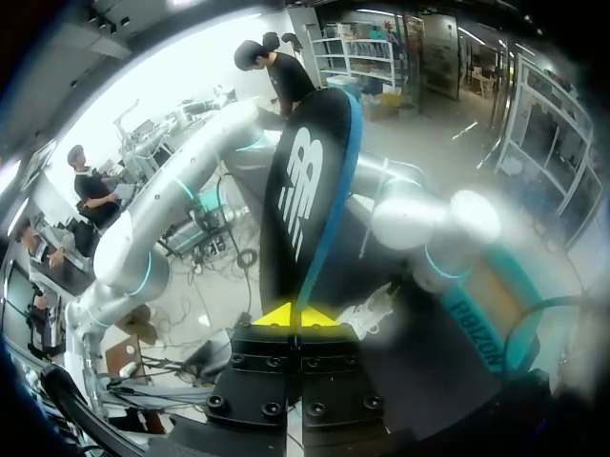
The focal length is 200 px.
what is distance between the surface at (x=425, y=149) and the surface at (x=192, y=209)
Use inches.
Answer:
The surface at (x=192, y=209) lies at a distance from the surface at (x=425, y=149) of about 120 in.
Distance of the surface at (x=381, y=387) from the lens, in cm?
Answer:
The camera sees the surface at (x=381, y=387) at a depth of 45 cm.
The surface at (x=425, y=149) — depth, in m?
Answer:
In camera coordinates, the surface at (x=425, y=149) has a depth of 2.18 m.
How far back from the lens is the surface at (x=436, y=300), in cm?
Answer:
The distance between the lens and the surface at (x=436, y=300) is 56 cm.
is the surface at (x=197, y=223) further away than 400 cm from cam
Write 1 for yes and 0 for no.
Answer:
0
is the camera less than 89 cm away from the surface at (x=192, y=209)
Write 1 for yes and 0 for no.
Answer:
0
